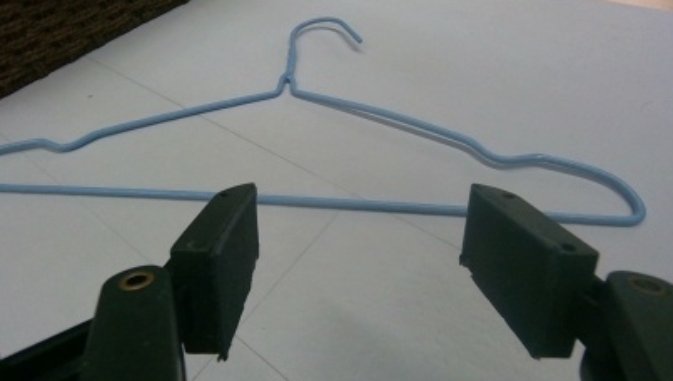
- Along the camera's viewing axis, how much farther is the spot at (187, 40) than the bar @ (351, 206)?
- Around 4.9 inches.
- Which lies at the greater depth: the spot at (324, 214) or the spot at (374, 366)?
- The spot at (324, 214).
- Is the spot at (455, 269) nearer than 3 inches to the camera or not? Write 1 for yes and 0 for no.
- 0
- Along the camera's viewing axis, how much farther is the spot at (149, 79) than the spot at (298, 166)?
- Around 2.6 inches.
- The spot at (478, 39) closer than 6.3 inches to the lens? Write 1 for yes and 0 for no.
- 0
